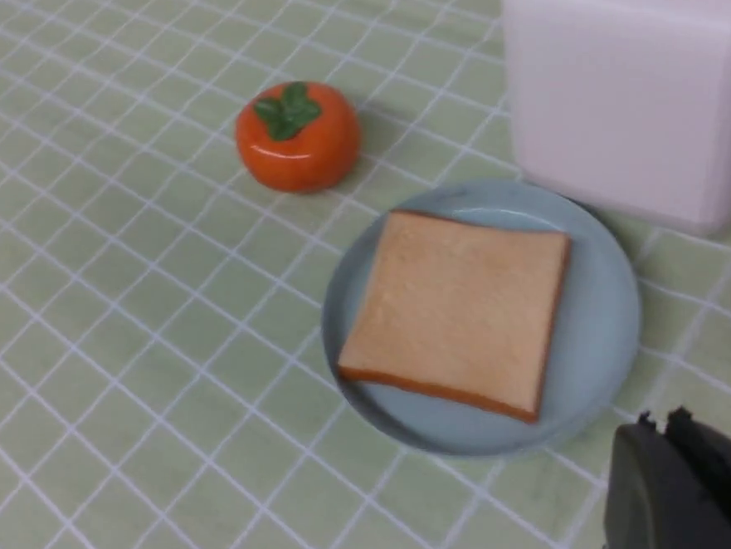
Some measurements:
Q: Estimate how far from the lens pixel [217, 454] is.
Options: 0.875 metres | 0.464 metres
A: 0.464 metres
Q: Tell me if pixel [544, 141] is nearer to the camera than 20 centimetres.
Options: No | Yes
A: No
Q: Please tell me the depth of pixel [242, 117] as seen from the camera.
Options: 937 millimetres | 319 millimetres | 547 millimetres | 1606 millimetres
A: 547 millimetres
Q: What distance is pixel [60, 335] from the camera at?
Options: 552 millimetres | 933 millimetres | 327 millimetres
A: 552 millimetres
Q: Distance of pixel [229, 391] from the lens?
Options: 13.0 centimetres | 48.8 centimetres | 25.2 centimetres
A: 48.8 centimetres
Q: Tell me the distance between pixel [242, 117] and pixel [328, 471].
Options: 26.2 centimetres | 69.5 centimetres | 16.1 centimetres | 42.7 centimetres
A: 26.2 centimetres
